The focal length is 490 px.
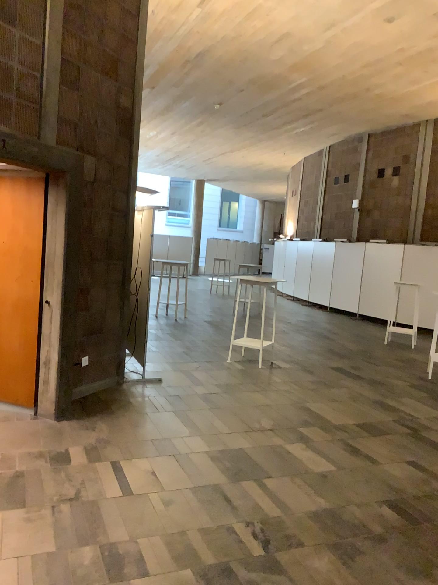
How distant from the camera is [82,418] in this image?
4199mm

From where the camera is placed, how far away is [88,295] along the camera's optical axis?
479cm

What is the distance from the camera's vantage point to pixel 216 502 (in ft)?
9.75

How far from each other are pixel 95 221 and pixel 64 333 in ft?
3.95

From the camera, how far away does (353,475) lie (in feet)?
11.5

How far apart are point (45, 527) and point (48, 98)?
10.6 feet

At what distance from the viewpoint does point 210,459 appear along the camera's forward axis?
3566 mm

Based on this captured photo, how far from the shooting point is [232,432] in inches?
163

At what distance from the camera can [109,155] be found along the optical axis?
16.0 ft

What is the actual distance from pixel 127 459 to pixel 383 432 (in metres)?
2.34

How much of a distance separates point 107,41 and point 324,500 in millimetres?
4327

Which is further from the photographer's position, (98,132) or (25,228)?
(98,132)

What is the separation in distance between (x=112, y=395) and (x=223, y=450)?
1592mm

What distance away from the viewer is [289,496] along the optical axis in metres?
3.13

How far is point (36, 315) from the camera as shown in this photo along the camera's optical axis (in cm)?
419

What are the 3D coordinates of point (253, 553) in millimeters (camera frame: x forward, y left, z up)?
(2525, -182, -1380)

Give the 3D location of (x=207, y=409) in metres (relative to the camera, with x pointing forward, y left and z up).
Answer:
(4.64, 0.10, -1.17)

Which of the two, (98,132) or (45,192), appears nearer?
(45,192)

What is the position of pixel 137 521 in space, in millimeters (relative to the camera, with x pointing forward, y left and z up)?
(2717, 453, -1307)

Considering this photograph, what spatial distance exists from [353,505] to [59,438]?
2182mm
